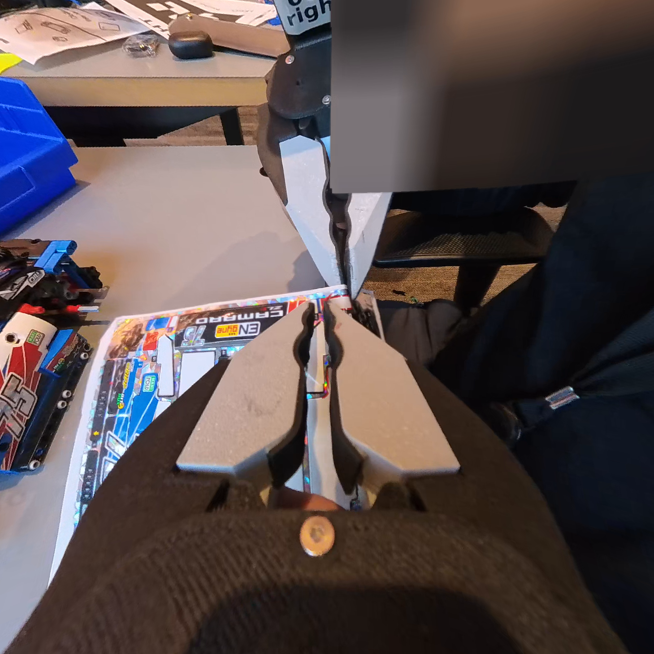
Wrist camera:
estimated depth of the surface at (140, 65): 15.6 in.
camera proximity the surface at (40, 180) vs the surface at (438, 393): The surface at (438, 393).
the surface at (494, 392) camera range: 8.3 in.
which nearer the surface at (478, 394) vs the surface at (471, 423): The surface at (471, 423).
